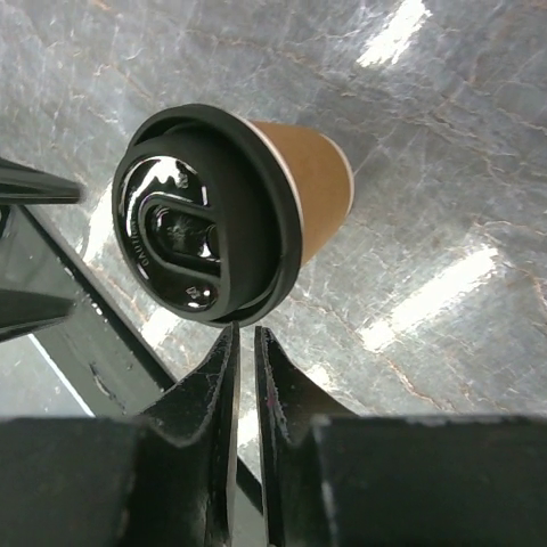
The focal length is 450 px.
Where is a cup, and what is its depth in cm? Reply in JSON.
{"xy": [228, 199], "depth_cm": 14.4}
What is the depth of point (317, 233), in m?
0.187
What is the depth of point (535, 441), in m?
0.033
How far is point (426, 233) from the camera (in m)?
0.222
